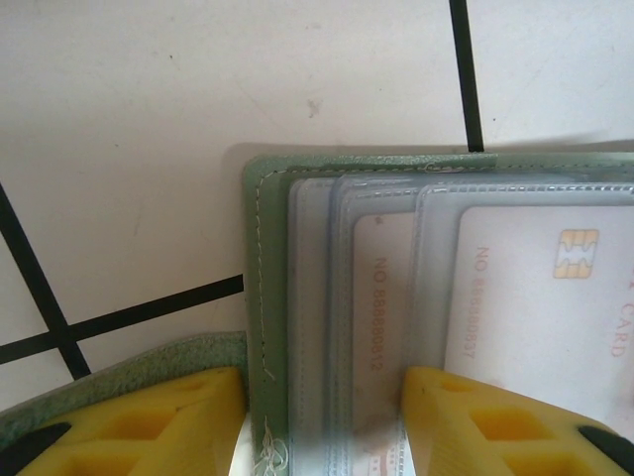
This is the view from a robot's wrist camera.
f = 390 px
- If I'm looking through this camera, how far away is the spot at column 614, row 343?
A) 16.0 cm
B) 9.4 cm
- B)
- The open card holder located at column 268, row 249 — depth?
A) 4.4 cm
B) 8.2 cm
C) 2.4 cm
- B)
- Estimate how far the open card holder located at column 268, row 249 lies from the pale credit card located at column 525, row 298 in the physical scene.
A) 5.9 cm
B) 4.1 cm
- A)
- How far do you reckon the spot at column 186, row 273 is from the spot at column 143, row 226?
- 1.3 cm
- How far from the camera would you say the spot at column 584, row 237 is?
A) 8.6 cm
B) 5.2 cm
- A)
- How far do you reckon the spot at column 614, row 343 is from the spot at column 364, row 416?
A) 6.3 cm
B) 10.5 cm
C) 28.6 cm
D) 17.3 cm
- A)
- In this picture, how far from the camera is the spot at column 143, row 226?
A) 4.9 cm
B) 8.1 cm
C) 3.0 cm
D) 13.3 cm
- B)
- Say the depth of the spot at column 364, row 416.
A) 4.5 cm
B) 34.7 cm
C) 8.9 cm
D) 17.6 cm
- C)
